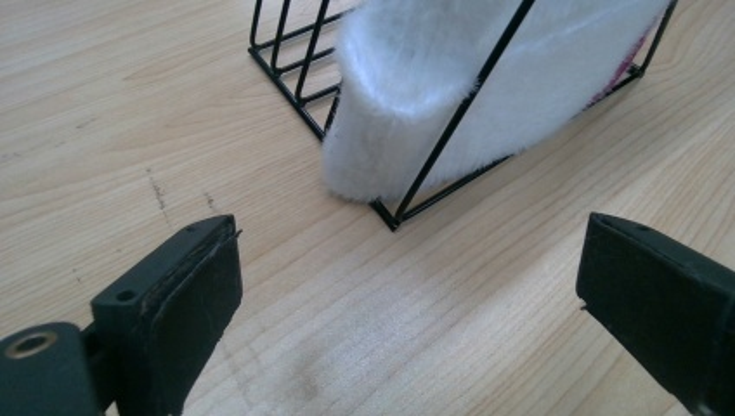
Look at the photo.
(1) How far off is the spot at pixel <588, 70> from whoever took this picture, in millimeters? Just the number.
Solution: 173
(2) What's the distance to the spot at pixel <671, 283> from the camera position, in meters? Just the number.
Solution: 0.067
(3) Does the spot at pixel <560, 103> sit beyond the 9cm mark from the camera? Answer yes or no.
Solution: Yes
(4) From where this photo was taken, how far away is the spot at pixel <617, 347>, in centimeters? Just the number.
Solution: 14.7
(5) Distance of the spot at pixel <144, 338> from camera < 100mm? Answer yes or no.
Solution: Yes
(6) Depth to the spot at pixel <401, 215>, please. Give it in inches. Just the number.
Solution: 6.8
